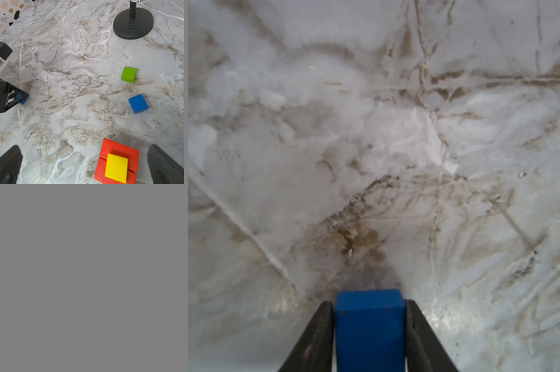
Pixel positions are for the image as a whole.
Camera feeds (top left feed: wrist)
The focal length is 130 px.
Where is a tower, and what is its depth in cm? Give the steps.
Position in the image: (116, 165)
Edges: (98, 162), (136, 171)
Size in the image = √((136 - 98)² + (171 - 162)²) = 39 px
Real size ≈ 6.0 cm
Distance = focal length × real size / size in the image = 130 × 6.0 / 39 = 20.0 cm
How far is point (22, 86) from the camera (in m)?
0.406
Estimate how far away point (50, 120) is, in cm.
32.5
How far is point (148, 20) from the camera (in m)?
0.368
